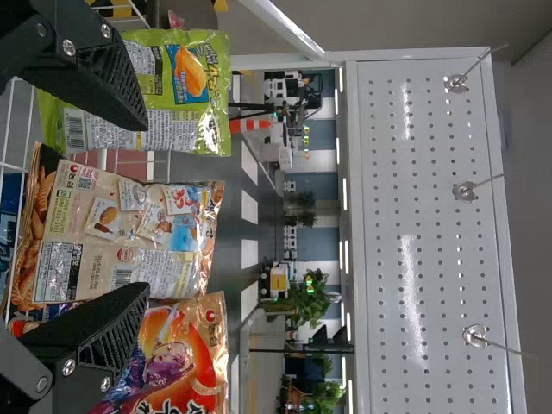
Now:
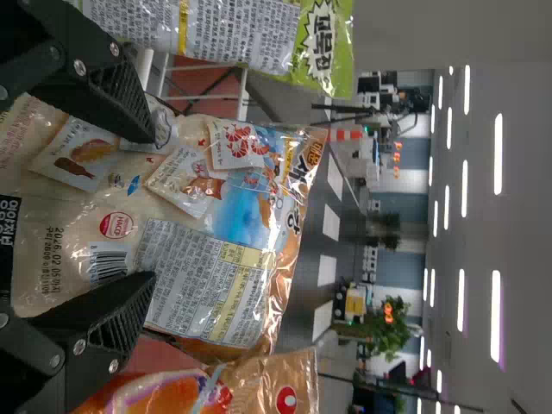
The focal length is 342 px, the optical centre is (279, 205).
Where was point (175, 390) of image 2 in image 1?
[157, 314]
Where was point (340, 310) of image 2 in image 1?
[265, 288]
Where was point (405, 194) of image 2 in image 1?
[317, 173]
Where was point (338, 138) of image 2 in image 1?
[248, 128]
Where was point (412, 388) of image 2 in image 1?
[335, 346]
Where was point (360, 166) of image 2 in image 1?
[273, 151]
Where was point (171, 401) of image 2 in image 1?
[156, 320]
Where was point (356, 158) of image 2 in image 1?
[268, 143]
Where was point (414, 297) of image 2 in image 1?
[332, 267]
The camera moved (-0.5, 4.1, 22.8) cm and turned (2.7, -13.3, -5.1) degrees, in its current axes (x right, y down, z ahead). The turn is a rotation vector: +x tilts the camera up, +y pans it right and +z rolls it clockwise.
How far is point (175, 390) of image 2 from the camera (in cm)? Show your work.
Match in image 1: (157, 314)
Lens distortion: small
Without the rotation = (157, 314) rotated by (-2.7, 13.3, 5.1) degrees = (230, 318)
Shift in y = 318 - 390 = -72 px
Pixels from centre = 318 - 205 = 113 px
Depth = (focal length * move down - pixels from centre * move ahead) / shift = (342 * 4.1 - 113 * 22.8) / (-72) = (1402.2 - 2576.4) / (-72) = -1174.2 / (-72) = 16.3 cm
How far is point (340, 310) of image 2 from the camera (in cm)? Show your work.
Match in image 1: (265, 288)
Lens distortion: small
Without the rotation = (265, 288) rotated by (-2.7, 13.3, 5.1) degrees = (337, 309)
Shift in x = 337 - 340 = -3 px, too small to triangulate
Depth by eye ~ 634.7 cm
